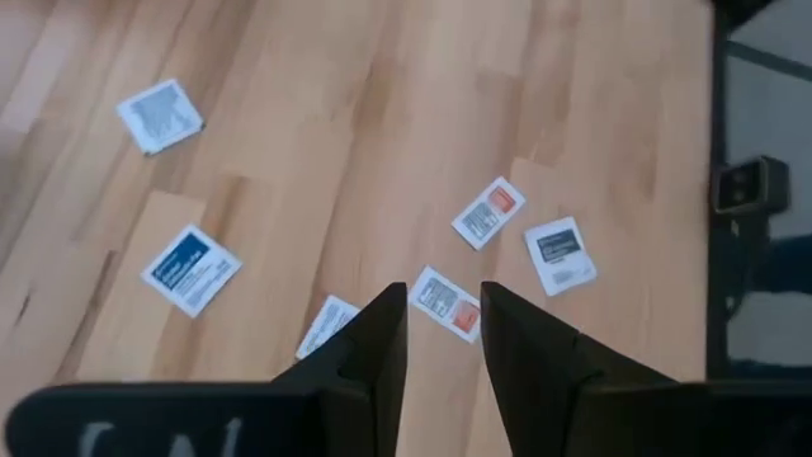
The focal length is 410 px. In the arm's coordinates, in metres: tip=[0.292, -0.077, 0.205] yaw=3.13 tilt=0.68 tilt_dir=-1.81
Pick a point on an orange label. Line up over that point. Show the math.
Orange label: pixel (500, 198)
Spot straight below the gripper: (374, 343)
Offset right in the picture ≈ 0.104 m
Offset up in the picture ≈ 0.118 m
Picture right, in the arm's axes = (cos(yaw), sin(yaw)) = (cos(3.13), sin(3.13)) = (-1.000, 0.012)
Picture up, in the arm's axes = (-sin(yaw), cos(yaw)) = (-0.012, -1.000)
Move = offset right × picture right + offset up × picture up = 0.104 × (-1.000, 0.012) + 0.118 × (-0.012, -1.000) = (-0.105, -0.117) m
New position = tip + move = (0.292, -0.077) + (-0.105, -0.117) = (0.187, -0.194) m
Length of the move = √((-0.105)² + (-0.117)²) = 0.157 m
Lined up before moving (within 0.02 m)? 0.157 ≥ 0.02, so no
